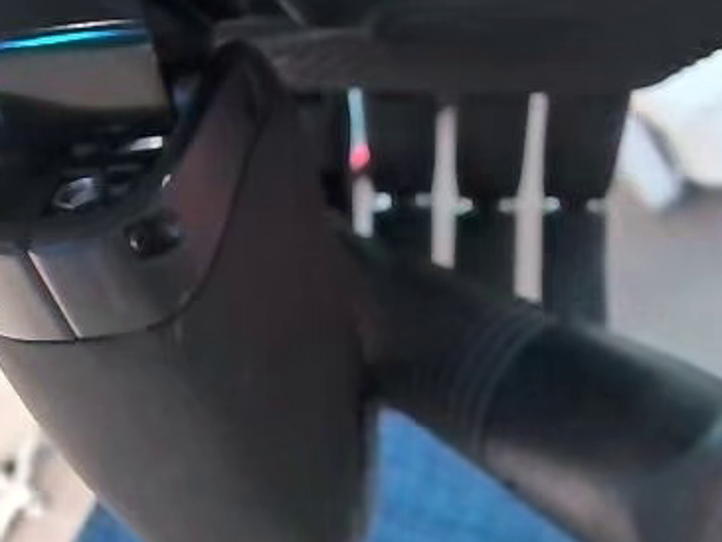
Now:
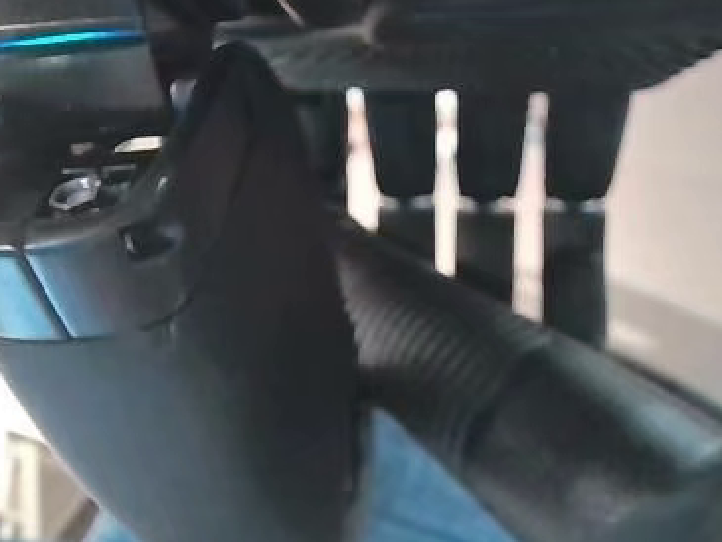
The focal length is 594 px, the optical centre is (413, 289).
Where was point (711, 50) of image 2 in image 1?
on the gripper
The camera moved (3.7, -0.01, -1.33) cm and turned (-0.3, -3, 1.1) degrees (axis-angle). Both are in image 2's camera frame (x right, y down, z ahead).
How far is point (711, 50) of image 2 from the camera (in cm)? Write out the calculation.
Same point in image 1: it moves with the camera, so can't triangulate
Depth by eye ≈ 6.9 cm
